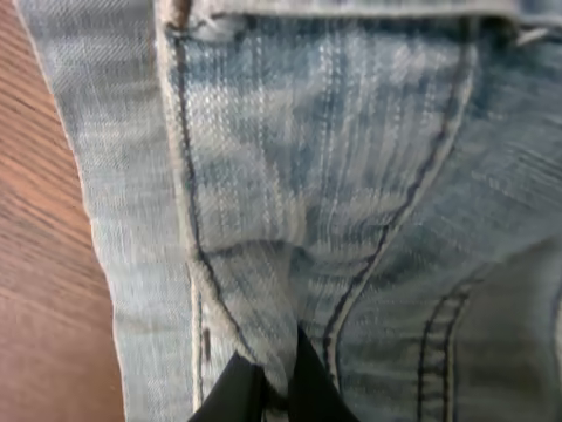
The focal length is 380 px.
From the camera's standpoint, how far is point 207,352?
0.403 feet

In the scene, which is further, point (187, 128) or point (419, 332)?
point (419, 332)

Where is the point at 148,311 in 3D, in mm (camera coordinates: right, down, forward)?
(-44, 33, 124)

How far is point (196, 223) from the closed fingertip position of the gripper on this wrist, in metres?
0.04

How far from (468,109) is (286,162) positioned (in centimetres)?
6.0

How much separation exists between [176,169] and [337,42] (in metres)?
0.06

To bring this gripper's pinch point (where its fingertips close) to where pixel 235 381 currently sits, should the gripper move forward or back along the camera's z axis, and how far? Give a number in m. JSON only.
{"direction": "back", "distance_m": 0.029}

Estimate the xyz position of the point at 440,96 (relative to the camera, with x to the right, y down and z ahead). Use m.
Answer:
(0.049, -0.035, 0.116)

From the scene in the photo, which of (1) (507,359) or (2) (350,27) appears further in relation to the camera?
(1) (507,359)

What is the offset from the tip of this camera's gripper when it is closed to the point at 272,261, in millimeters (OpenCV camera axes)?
(-2, -18, 27)

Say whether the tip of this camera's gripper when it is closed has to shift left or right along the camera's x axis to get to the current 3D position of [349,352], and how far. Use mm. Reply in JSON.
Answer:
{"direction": "right", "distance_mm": 25}

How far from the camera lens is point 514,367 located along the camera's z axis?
144mm

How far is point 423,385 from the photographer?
140 mm

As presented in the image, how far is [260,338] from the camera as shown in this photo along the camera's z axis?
86 mm

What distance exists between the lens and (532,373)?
0.14 m

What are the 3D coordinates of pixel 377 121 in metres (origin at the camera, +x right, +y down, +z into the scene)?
(0.029, -0.027, 0.116)

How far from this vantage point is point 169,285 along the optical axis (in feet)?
0.40

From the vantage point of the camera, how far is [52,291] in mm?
125

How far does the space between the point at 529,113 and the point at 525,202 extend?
29 mm

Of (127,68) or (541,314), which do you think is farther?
(541,314)

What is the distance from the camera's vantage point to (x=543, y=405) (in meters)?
0.15

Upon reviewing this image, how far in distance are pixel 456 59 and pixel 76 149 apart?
0.392 ft

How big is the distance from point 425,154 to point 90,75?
104 millimetres

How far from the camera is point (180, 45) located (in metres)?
0.10

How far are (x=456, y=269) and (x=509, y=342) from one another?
4.1 centimetres
